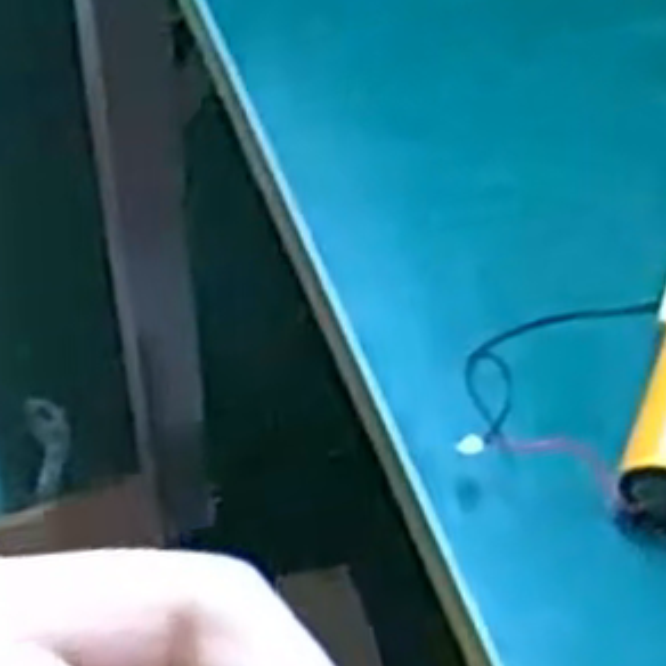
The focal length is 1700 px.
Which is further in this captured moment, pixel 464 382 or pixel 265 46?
pixel 265 46

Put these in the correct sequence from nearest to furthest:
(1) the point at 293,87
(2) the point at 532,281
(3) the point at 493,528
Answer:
(3) the point at 493,528
(2) the point at 532,281
(1) the point at 293,87

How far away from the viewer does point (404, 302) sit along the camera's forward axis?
0.433 m

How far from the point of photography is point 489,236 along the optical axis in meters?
0.447

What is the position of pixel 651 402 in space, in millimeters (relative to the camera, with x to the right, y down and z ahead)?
(71, 16, 391)

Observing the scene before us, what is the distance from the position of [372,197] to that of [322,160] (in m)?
0.019

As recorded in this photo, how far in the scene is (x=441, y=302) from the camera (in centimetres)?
43.2

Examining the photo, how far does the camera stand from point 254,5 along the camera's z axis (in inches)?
19.60

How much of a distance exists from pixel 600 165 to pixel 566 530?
11.2cm

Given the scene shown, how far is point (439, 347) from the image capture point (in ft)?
1.381

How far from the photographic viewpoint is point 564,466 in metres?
0.393

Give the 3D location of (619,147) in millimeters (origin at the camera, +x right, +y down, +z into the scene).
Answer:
(74, -48, 461)

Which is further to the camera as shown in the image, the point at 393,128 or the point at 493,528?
the point at 393,128

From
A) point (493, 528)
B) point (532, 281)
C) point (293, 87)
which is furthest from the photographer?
point (293, 87)

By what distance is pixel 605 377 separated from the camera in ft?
1.333

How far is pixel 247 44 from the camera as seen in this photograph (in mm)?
487

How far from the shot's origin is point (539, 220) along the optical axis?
44.8cm

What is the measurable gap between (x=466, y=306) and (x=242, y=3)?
125 mm

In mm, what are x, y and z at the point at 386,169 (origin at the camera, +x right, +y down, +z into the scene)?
(14, -43, 464)

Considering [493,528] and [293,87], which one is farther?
[293,87]

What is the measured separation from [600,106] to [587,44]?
0.077 feet

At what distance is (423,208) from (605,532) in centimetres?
10.8

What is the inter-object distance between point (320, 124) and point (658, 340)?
11.7 cm
